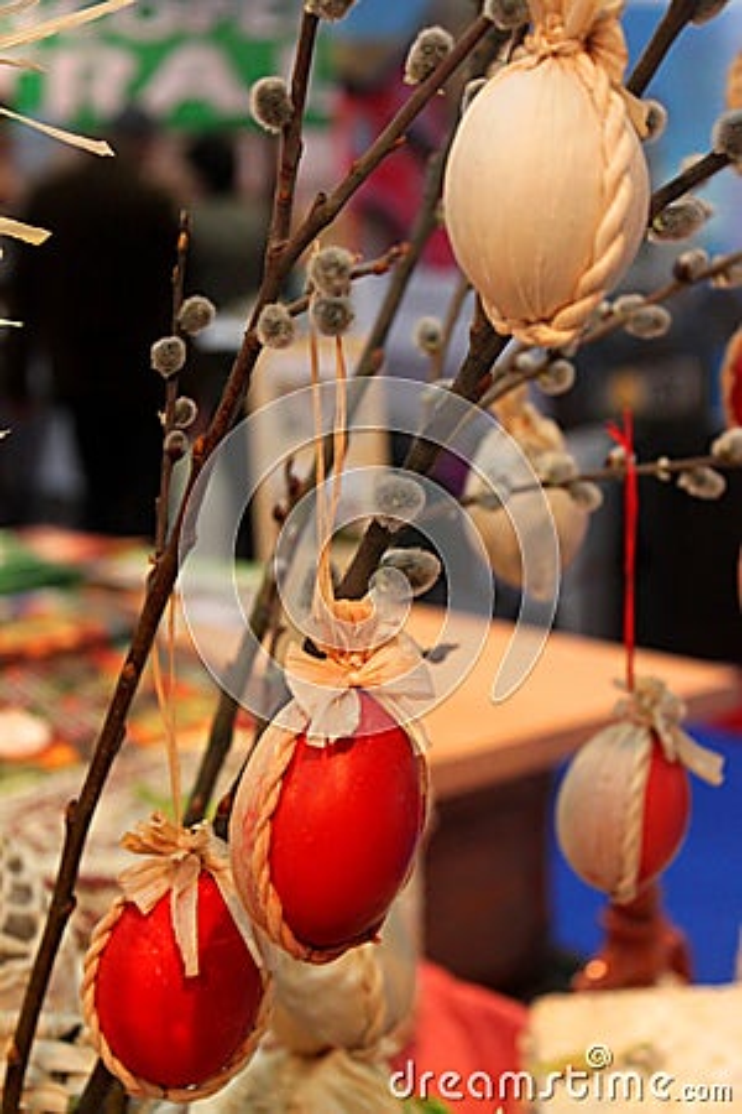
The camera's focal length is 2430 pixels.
1. what is distance between the red painted egg at pixel (340, 833) and the cream colored egg at pixel (545, 194)
a) 14 cm
b) 22 cm
a) 14 cm
2. ok so the hanging string at pixel (340, 456) and the red ribbon, which one is further away from the camera in this shot
a) the red ribbon
b) the hanging string
a) the red ribbon
3. Kindly provide the distance between the red ribbon at pixel (629, 540) and the hanging string at pixel (340, 456).
a) 9 cm
b) 16 cm
b) 16 cm
4. Can you tell how far the cream colored egg at pixel (545, 194) is from the camera?
a) 26 cm
b) 49 cm
c) 14 cm
b) 49 cm
5. Say how far the decorative easter ornament at pixel (335, 766) is from pixel (416, 560).
a) 5 cm
b) 11 cm
a) 5 cm
